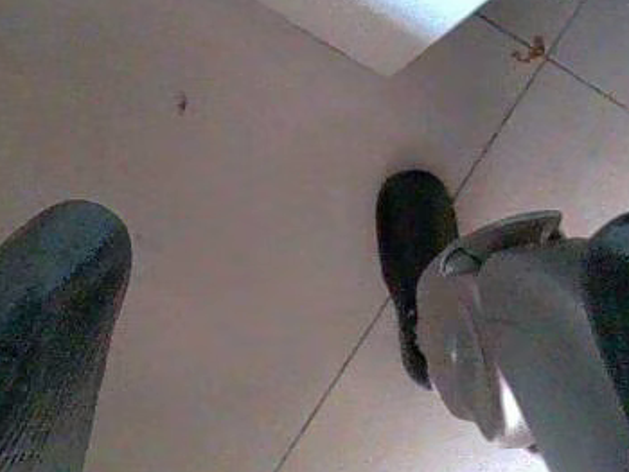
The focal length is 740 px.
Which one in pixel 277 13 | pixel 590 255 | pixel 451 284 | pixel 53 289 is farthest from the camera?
pixel 277 13

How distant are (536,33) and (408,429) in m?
0.357

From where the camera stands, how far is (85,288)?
81 millimetres

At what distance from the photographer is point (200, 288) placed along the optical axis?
2.064 feet

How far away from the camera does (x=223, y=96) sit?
0.609 metres

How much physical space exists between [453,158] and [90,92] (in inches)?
12.32

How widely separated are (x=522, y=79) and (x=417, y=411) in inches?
11.71

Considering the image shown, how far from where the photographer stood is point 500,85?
610 millimetres

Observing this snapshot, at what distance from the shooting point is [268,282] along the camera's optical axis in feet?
2.066

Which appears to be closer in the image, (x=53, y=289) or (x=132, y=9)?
(x=53, y=289)

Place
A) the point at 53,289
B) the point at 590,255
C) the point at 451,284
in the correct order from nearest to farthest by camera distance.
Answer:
the point at 53,289, the point at 590,255, the point at 451,284

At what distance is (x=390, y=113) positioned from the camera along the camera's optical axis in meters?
0.609

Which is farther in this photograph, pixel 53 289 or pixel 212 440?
pixel 212 440

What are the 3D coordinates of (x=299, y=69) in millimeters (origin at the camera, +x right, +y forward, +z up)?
(-13, 603, 139)

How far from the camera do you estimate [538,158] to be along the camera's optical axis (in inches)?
24.59

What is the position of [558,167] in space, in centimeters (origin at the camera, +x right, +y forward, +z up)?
(20.8, 62.5, 5.9)

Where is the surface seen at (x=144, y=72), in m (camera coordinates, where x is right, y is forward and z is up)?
(-0.143, 0.611, 0.138)

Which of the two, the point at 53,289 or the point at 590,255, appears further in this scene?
the point at 590,255

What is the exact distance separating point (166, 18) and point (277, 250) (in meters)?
0.215

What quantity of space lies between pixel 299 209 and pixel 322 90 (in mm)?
101

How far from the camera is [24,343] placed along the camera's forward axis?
0.223 feet

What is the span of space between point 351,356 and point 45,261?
571 mm

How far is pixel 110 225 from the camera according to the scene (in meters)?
0.097
